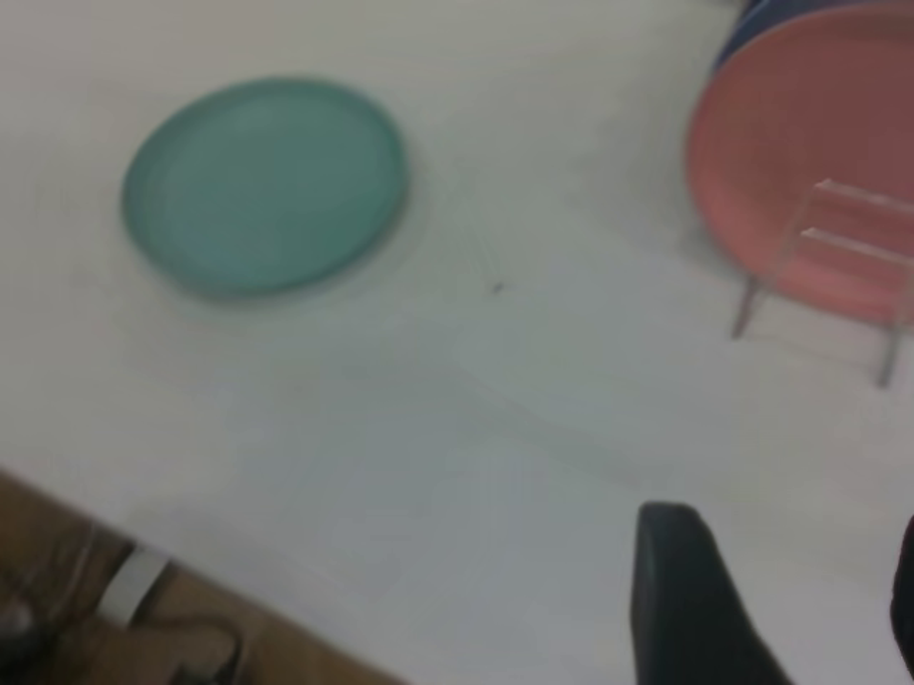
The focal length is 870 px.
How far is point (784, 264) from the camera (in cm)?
53.3
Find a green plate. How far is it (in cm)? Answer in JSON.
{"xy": [264, 186], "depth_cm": 63.9}
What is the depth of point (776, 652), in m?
0.433
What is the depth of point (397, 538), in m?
0.486
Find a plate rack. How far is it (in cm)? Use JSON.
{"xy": [843, 241], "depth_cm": 51.8}
